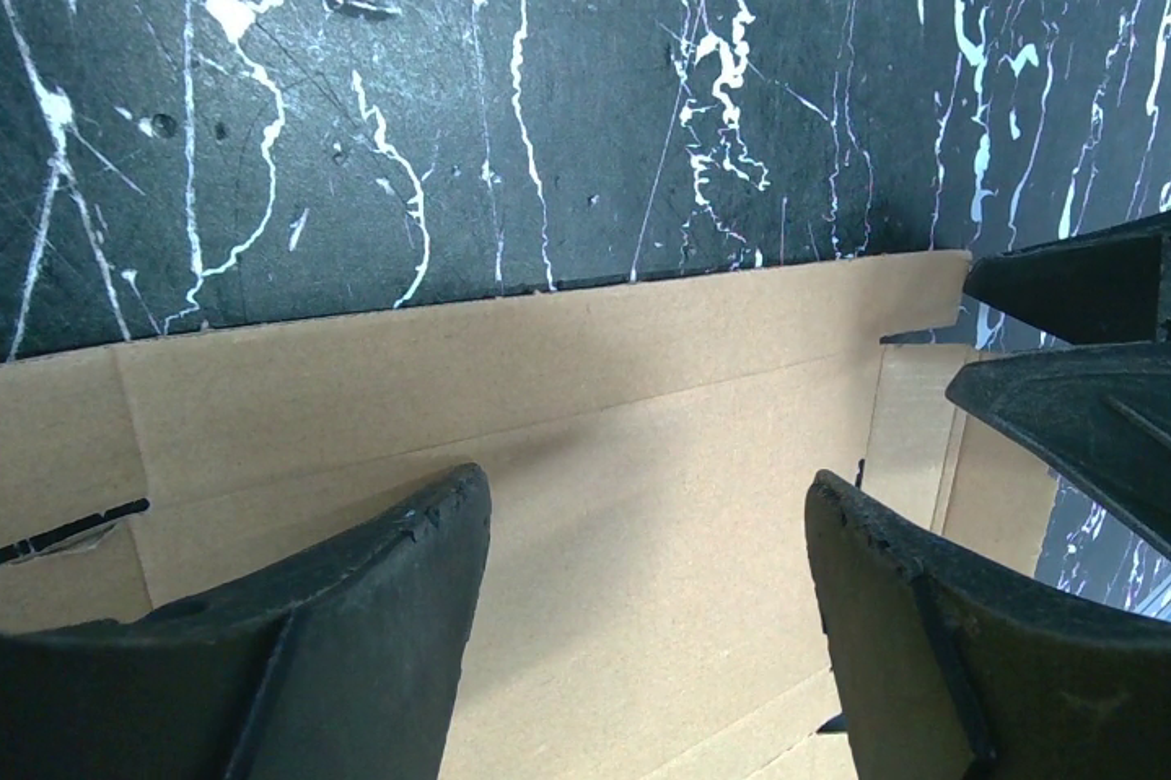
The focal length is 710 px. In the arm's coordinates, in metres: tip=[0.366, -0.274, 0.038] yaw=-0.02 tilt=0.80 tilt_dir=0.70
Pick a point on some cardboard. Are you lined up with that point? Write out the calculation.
Cardboard: pixel (649, 406)
Spot straight below the gripper: (585, 445)
Error right in the image ~ 0.019 m
Error up in the image ~ 0.005 m
Image right, in the arm's axes = (cos(yaw), sin(yaw)) = (cos(-0.02), sin(-0.02)) = (1.000, -0.020)
Image up, in the arm's axes = (-sin(yaw), cos(yaw)) = (0.020, 1.000)
Move = error right * image right + error up * image up = 0.019 * (1.000, -0.020) + 0.005 * (0.020, 1.000) = (0.019, 0.005) m
Goal = tip + move = (0.366, -0.274) + (0.019, 0.005) = (0.385, -0.269) m
Distance to move = sqrt(0.019**2 + 0.005**2) = 0.01965 m
Lined up (within 0.02 m)? 0.01965 < 0.02, so yes
